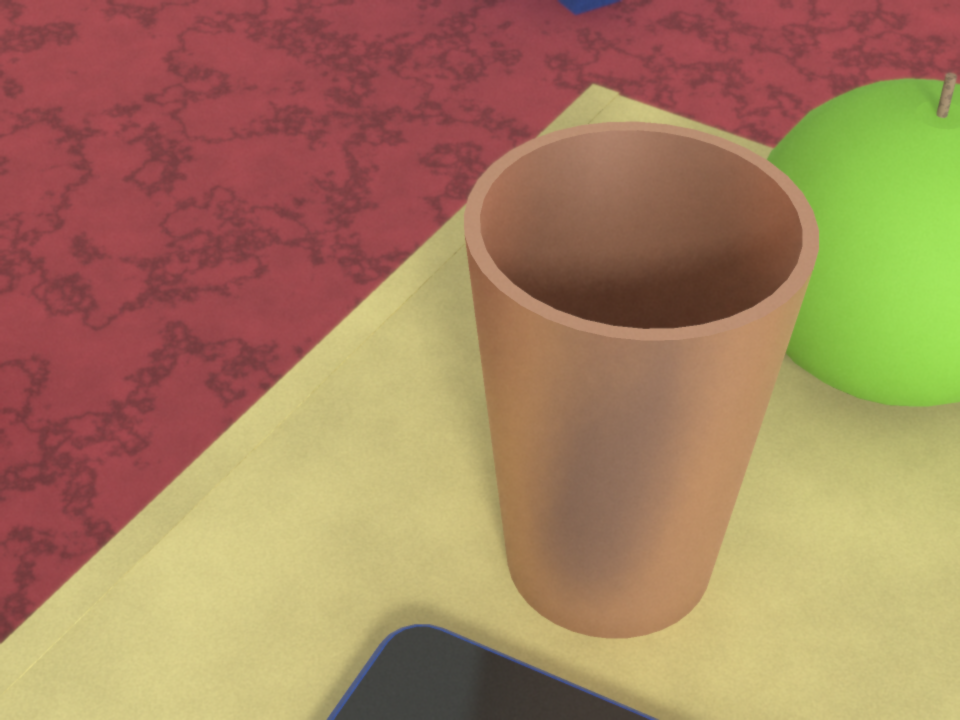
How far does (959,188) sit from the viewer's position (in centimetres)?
35.0

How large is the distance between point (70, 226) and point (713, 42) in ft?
3.485

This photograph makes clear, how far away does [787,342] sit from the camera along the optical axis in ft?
0.985

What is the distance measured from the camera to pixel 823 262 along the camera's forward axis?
359mm

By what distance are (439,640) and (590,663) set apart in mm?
33

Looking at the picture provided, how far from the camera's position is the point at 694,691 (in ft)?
1.101

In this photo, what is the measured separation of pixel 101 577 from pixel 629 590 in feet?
0.382

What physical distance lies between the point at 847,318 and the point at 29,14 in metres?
2.498

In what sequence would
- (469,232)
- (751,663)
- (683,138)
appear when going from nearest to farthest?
(469,232) → (683,138) → (751,663)

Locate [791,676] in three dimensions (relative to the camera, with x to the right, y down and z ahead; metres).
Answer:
(0.065, 0.066, 0.339)

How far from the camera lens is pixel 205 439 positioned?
1.939 metres

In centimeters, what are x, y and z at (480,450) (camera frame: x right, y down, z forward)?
(0.0, 2.2, 38.6)

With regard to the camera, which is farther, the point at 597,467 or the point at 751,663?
the point at 751,663

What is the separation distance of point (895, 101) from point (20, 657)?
8.98 inches

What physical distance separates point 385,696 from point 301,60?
91.02 inches

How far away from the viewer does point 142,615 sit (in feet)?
1.146

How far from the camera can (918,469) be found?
383 millimetres

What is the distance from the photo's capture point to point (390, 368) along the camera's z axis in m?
0.407

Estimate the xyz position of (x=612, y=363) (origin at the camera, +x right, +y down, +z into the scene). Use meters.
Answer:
(0.023, 0.001, 0.280)

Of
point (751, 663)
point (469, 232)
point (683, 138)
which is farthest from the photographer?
point (751, 663)

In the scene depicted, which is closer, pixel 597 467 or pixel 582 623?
pixel 597 467

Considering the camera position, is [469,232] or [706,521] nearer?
[469,232]

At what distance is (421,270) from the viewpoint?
43.5 cm
